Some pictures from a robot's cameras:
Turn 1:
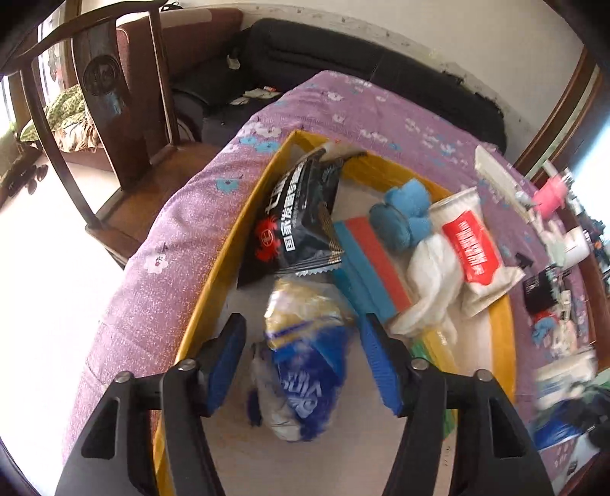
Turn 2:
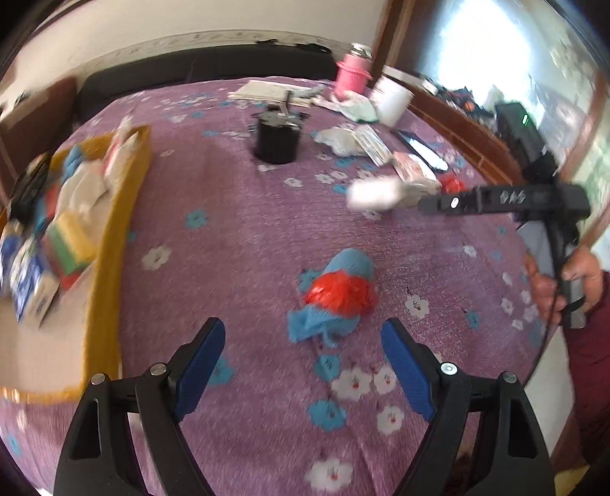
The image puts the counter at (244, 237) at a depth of 19 centimeters.
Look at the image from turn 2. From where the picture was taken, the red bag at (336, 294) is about 14 centimeters away.
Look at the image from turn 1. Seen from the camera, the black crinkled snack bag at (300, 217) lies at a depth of 12 centimeters.
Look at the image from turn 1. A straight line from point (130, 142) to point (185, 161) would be 18 centimeters long.
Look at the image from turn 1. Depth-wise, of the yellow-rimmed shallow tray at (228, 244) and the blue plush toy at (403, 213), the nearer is the yellow-rimmed shallow tray.
